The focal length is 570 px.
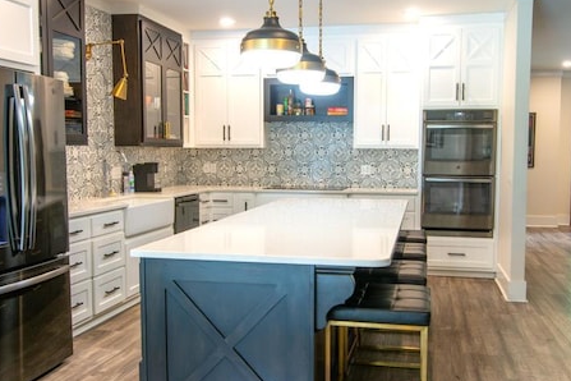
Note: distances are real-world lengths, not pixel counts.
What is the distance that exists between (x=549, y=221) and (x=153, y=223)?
7.41 metres

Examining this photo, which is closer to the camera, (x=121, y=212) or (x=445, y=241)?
(x=121, y=212)

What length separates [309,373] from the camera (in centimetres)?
233

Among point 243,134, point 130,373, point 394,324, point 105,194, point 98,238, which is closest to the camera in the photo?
point 394,324

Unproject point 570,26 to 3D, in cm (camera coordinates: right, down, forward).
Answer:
(305, -176, 604)

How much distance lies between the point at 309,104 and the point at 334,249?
4107 mm

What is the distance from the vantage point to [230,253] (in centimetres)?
235

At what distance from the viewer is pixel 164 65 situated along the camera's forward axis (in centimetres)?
566

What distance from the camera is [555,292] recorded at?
521 centimetres

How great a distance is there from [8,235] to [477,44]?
4.44 meters

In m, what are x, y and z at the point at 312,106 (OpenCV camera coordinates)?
(0.30, -0.92, 6.30)

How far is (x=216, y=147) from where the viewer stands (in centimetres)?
657

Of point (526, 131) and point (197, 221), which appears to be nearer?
point (526, 131)

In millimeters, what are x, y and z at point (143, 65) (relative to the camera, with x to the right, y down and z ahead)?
(-1274, -1121, 5239)

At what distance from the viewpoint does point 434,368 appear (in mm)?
3386

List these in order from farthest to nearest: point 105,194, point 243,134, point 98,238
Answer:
point 243,134, point 105,194, point 98,238

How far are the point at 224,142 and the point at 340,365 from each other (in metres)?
3.84

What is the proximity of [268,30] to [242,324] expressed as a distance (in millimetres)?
1370

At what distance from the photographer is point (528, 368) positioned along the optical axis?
3.38m

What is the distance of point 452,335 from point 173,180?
3770 mm

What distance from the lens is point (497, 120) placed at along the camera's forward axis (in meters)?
5.50

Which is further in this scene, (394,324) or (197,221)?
(197,221)

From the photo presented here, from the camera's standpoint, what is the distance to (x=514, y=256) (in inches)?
190
